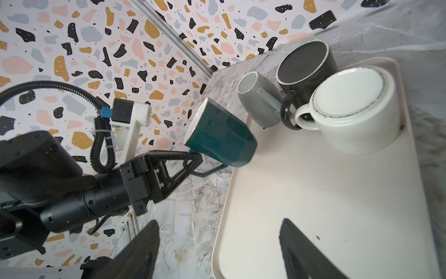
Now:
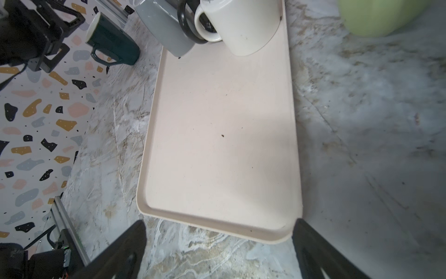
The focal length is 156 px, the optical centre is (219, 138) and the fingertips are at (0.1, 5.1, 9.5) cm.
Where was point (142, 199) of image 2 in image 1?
[217, 266]
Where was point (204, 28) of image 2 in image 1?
[302, 119]
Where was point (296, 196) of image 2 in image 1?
out of view
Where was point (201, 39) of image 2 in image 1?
[296, 126]
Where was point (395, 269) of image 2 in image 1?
out of view
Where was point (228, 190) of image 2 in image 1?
out of view
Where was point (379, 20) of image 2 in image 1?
out of view
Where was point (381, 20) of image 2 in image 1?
out of view
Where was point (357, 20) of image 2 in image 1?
out of view
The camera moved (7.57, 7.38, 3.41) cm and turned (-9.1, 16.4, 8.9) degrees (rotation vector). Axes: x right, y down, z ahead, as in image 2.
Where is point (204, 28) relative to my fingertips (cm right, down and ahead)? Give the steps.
Same point in image 1: (302, 119)
Lens distortion: small, but non-square pixels can throw off triangulation
Depth by eye ≈ 24.9 cm
Right of the camera ≈ -2.4 cm
Down from the camera ≈ -16.3 cm
Offset = (right, down, depth) − fingertips = (-2.4, -16.3, 24.9) − (0.1, 5.1, 9.5) = (-2.5, -21.4, 15.4) cm
Between the fingers? no
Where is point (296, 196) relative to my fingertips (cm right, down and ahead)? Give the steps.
Same point in image 1: out of view, so can't triangulate
Depth by eye ≈ 15.6 cm
Right of the camera ≈ 7.6 cm
Down from the camera ≈ 5.4 cm
Offset = (right, down, depth) − fingertips = (7.6, 5.4, 15.6) − (0.1, 5.1, 9.5) = (7.5, 0.3, 6.1) cm
Between the fingers? no
